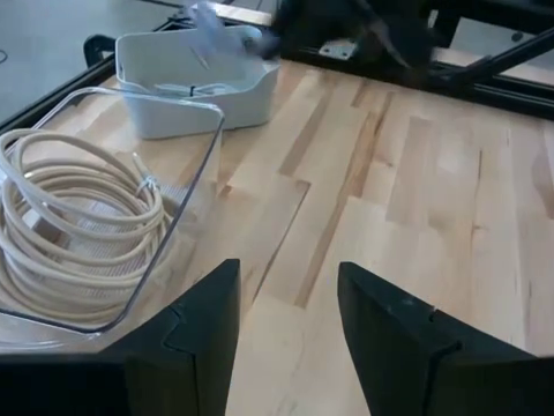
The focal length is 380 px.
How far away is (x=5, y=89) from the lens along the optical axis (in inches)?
86.64

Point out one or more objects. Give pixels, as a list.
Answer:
- clear bin (57, 250)

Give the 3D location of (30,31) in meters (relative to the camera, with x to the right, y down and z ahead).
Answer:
(-1.924, -1.375, 2.795)

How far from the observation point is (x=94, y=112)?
1.749ft

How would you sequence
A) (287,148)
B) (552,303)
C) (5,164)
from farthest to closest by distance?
(287,148)
(552,303)
(5,164)

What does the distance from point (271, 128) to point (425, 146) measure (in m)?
0.215

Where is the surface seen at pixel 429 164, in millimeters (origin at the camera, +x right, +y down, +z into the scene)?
(199, -57, 500)

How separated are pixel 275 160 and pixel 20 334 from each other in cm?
33.1

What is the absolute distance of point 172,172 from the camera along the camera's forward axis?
0.455m

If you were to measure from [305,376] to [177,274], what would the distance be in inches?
5.88

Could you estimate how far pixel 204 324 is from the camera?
0.223 feet

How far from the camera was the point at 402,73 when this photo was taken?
63.2cm

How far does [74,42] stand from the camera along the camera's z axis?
273.0 cm

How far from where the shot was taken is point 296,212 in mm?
423

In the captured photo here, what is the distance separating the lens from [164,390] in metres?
0.046

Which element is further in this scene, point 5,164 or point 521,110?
point 521,110

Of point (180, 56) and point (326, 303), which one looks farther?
point (180, 56)

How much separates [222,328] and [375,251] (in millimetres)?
335
